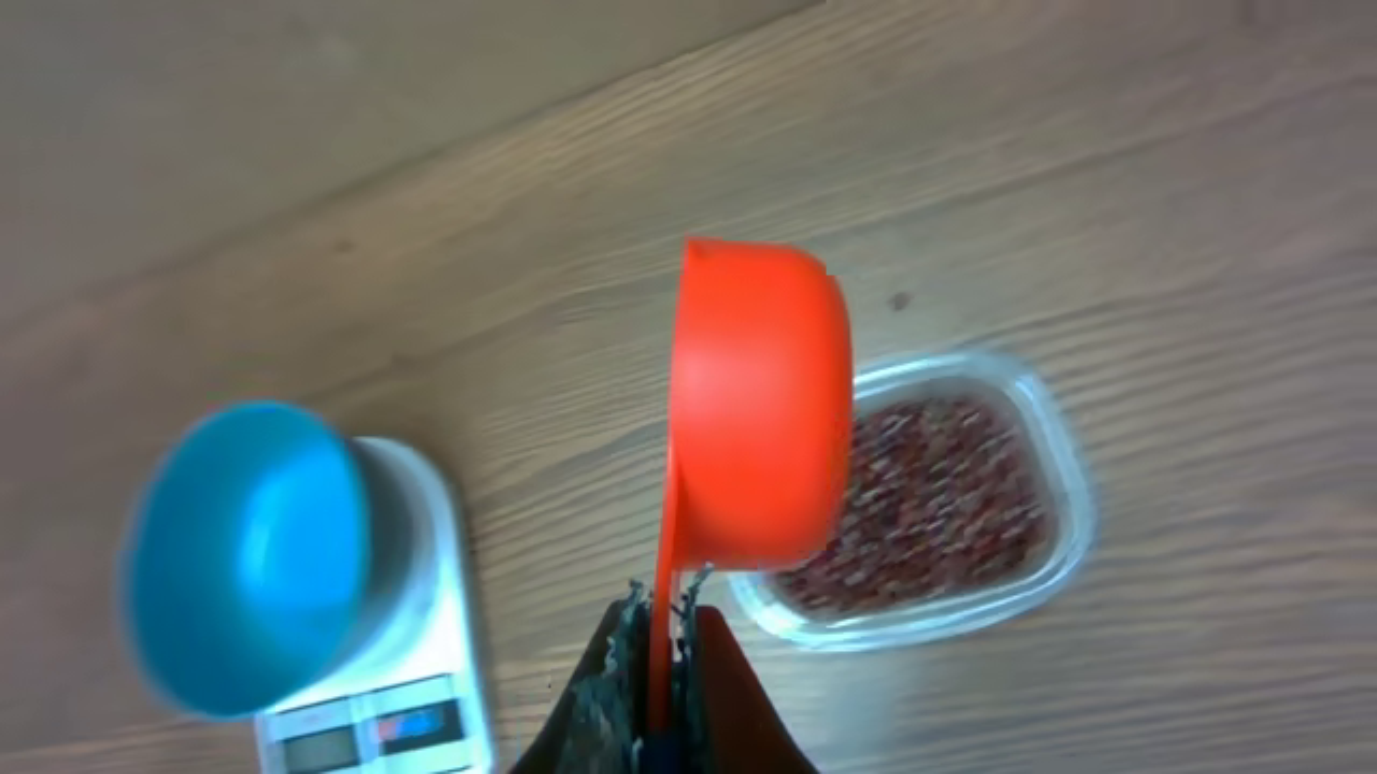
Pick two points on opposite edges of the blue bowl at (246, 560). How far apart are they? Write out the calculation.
Real size ≈ 16.7 cm
Edge pixels: (245, 405), (245, 714)
Size in the image = 714 − 405 = 309 px
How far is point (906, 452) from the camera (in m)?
0.34
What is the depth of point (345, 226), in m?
0.55
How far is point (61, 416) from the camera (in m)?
0.60
